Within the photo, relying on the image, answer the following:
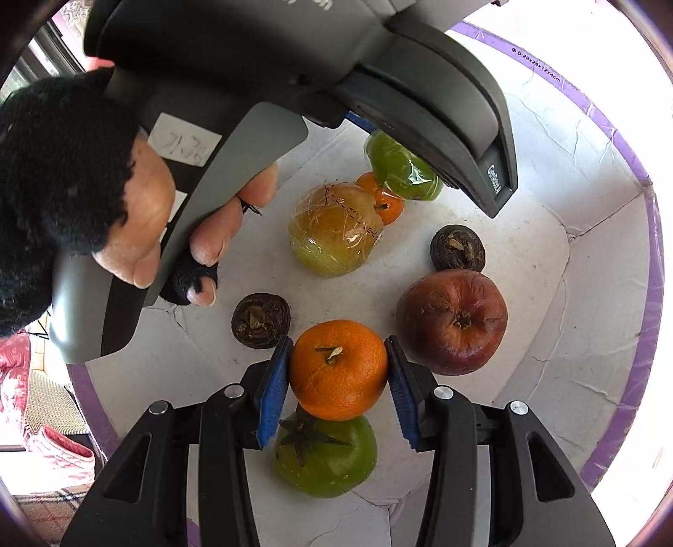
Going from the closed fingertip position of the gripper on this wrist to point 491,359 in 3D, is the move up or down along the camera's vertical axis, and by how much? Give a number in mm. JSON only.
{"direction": "down", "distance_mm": 22}

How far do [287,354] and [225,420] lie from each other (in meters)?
0.04

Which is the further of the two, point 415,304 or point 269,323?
point 269,323

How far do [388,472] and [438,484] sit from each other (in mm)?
141

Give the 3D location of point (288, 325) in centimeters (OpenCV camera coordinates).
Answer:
(-3.2, 3.0, 16.7)

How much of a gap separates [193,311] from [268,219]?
9.6 centimetres

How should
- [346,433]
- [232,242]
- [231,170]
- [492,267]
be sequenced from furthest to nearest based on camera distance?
[232,242] > [492,267] > [346,433] > [231,170]

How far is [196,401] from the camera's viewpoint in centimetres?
16.8

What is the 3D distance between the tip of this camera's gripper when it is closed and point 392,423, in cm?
7.6

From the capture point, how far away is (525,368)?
145mm

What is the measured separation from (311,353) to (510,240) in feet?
0.60

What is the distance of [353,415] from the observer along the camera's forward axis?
0.304 ft

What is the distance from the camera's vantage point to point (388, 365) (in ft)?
0.33

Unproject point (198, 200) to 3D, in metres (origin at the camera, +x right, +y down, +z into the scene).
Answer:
(-0.040, -0.023, 0.064)

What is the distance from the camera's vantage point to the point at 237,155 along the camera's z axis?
62mm

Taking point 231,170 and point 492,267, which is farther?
point 492,267

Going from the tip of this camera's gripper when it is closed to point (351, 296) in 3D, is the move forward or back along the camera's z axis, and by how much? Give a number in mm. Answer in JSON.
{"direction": "forward", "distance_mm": 49}

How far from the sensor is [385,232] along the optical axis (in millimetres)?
187

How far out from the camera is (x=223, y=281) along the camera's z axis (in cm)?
18.8

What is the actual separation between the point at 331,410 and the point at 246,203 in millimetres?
80

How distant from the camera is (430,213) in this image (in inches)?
7.39

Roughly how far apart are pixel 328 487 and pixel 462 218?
204 mm

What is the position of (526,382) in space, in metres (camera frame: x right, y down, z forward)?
(0.131, 0.071, 0.135)

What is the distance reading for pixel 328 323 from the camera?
0.11 metres

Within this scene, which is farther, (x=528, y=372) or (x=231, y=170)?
(x=528, y=372)

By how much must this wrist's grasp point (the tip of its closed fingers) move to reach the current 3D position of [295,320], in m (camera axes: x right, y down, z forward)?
(-0.030, -0.008, 0.048)

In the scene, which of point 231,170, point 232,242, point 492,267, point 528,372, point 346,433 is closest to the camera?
point 231,170
